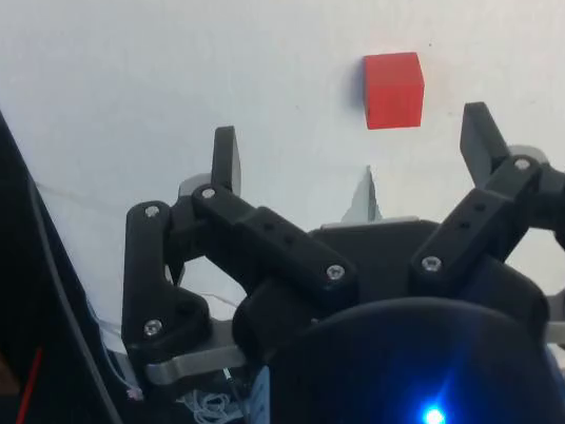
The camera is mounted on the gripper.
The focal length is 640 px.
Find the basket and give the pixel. Can't see any basket
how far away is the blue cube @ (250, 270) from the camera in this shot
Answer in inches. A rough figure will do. No blue cube in this image
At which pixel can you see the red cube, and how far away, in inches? (392, 91), 22 inches
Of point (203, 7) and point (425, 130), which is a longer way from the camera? Point (425, 130)
